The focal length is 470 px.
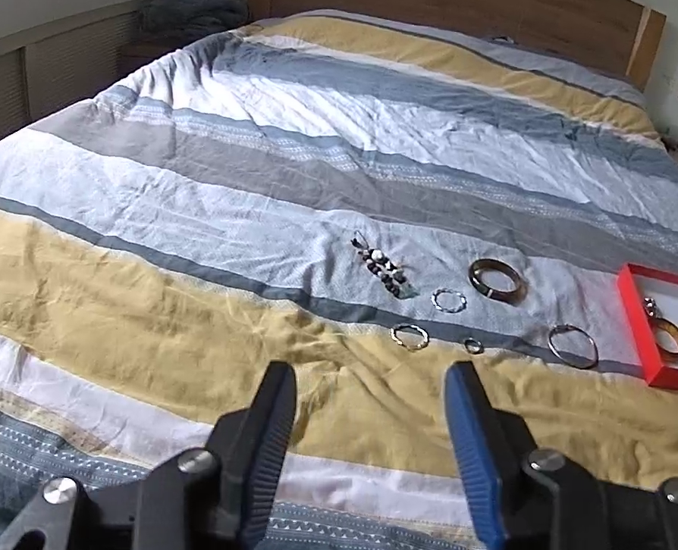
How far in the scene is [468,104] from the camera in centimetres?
119.8

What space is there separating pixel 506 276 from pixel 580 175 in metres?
0.537

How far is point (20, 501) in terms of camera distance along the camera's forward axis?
26.8 cm

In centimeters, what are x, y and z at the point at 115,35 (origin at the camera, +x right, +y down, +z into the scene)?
(-96.6, -99.0, 162.1)

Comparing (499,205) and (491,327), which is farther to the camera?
(499,205)

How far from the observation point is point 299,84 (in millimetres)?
1132

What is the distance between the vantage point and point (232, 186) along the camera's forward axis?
0.673 m

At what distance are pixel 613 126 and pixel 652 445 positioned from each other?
136.6 centimetres

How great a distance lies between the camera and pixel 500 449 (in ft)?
0.261

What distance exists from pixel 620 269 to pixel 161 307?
2.148ft

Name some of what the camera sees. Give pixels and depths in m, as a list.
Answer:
- bed [151,211]: 0.586 m

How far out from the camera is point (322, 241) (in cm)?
59.0

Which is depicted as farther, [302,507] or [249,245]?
[249,245]

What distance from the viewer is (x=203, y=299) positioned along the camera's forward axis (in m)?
0.481

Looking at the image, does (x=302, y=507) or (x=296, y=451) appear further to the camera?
(x=296, y=451)

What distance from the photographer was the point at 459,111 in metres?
1.132

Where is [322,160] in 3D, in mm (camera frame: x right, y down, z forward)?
(-29, -196, 781)

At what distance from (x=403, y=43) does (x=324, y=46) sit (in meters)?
0.280
